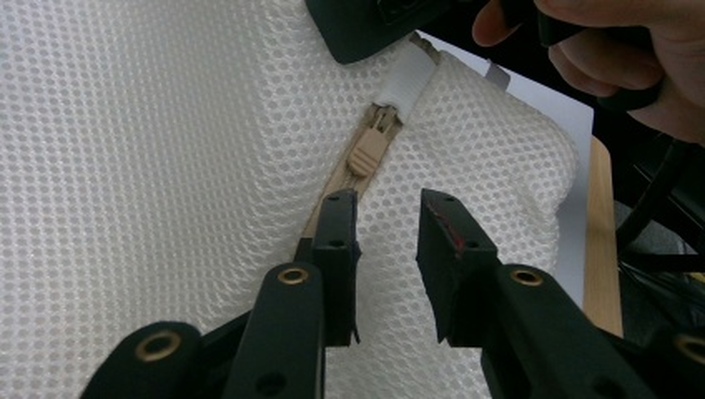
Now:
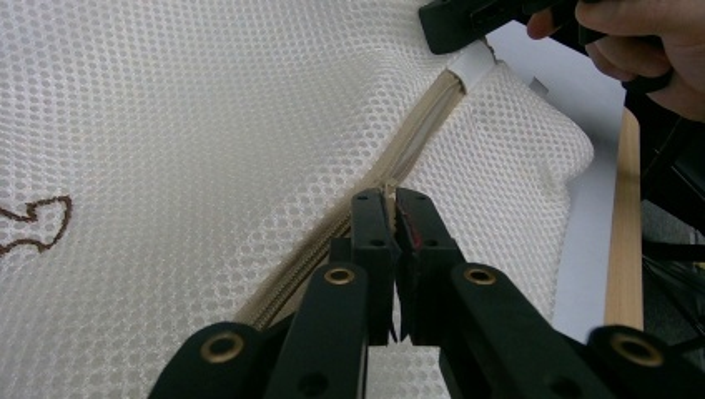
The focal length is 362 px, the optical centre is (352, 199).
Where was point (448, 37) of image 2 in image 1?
moved
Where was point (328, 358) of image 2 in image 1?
on the gripper
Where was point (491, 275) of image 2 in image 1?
on the gripper
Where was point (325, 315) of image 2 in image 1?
on the gripper
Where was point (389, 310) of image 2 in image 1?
on the gripper
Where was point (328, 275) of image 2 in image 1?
on the gripper
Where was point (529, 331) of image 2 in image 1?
on the gripper
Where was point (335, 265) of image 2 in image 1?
on the gripper
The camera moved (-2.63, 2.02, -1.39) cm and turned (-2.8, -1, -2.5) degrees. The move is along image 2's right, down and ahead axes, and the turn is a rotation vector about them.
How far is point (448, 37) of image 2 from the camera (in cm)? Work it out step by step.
Match in image 1: it moved, so can't triangulate
Estimated depth ≈ 19.5 cm
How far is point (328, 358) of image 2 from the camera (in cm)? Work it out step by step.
Match in image 1: it moves with the camera, so can't triangulate
Estimated depth ≈ 5.3 cm
